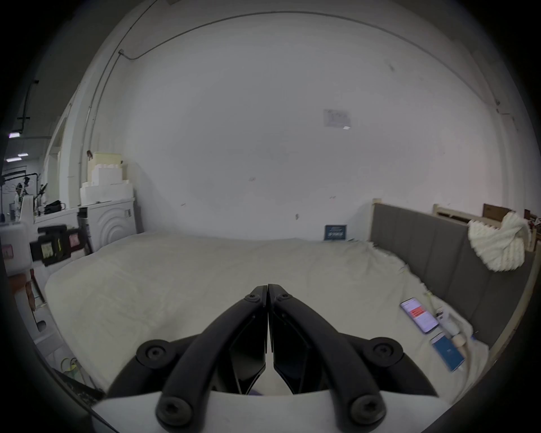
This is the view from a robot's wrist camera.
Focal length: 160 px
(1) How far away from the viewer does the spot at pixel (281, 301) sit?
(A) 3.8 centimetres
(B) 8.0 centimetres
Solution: (B) 8.0 centimetres
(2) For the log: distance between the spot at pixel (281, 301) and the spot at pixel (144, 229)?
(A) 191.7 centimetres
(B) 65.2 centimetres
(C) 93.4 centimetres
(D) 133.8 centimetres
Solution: (A) 191.7 centimetres
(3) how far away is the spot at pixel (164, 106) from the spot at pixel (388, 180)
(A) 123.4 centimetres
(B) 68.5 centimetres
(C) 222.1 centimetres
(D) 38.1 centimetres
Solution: (C) 222.1 centimetres
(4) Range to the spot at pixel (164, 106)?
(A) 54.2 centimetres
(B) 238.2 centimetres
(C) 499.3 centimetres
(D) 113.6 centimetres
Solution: (D) 113.6 centimetres
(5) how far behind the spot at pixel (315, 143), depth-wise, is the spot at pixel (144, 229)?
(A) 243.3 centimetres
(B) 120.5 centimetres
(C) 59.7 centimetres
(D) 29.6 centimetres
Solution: (D) 29.6 centimetres
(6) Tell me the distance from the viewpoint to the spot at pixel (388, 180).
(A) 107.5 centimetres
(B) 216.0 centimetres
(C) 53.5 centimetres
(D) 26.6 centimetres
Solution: (A) 107.5 centimetres
